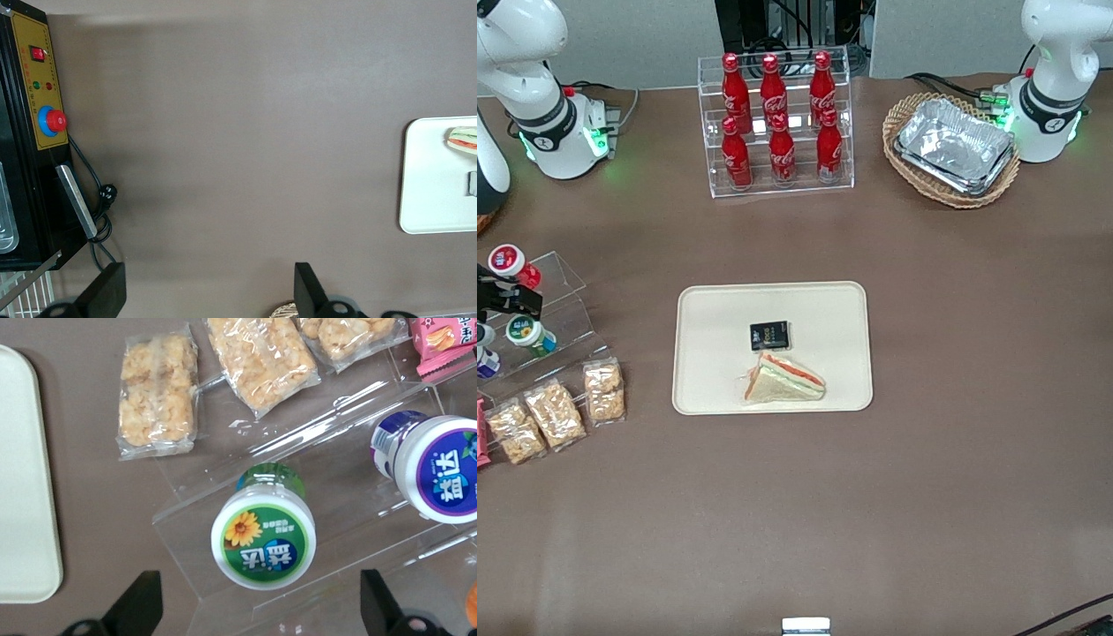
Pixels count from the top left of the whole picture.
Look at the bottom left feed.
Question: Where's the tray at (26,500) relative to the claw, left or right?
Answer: left

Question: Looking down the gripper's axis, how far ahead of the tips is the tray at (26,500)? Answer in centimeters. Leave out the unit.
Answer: 19.2

